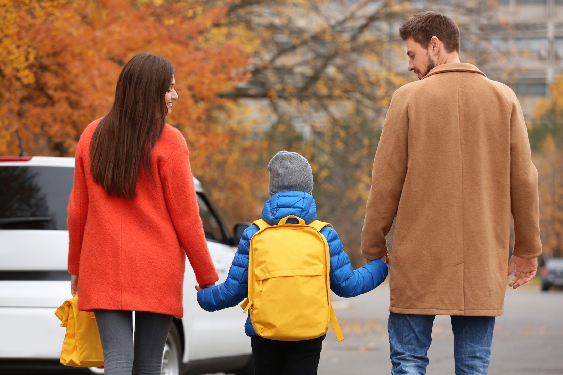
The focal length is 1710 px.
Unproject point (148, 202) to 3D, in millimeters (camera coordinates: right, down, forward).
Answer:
(-596, 66, 7651)

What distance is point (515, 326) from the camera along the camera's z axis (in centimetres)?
3068

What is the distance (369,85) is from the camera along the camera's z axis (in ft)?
109

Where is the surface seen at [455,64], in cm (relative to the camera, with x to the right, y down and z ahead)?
(79, -56, 773)

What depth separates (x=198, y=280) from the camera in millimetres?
8029

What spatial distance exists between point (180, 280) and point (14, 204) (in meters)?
3.93

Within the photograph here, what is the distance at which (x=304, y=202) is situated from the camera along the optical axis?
777 cm

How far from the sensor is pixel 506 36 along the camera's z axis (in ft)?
115

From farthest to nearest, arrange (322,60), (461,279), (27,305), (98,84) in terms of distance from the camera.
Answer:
(322,60), (98,84), (27,305), (461,279)

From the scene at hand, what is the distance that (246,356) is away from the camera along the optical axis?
14629 mm

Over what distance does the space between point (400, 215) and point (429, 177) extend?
0.23 meters

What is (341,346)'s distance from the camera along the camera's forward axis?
2401 cm

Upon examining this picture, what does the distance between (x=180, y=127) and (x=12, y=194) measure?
14242 mm

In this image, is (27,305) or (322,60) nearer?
(27,305)

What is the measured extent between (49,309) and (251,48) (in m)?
22.6

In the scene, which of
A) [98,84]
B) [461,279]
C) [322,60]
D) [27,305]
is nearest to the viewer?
[461,279]

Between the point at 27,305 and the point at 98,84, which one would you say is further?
the point at 98,84

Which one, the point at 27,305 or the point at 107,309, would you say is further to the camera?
the point at 27,305

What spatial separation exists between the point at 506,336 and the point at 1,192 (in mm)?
16068

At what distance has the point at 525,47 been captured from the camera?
38816 mm

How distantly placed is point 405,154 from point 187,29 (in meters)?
18.0

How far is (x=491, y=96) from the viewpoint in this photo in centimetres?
759

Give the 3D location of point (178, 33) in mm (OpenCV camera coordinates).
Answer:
(-1505, -2256, 24914)
